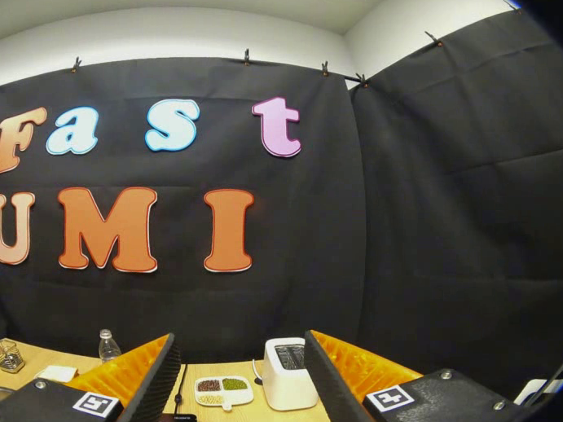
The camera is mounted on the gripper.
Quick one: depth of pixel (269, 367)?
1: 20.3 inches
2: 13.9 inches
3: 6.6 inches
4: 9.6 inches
1
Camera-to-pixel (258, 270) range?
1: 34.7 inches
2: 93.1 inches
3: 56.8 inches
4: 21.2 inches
1
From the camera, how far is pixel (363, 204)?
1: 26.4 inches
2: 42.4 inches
2
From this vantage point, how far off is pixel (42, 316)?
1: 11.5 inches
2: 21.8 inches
2
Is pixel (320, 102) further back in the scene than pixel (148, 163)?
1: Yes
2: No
1
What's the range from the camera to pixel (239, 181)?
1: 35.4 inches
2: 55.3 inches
1
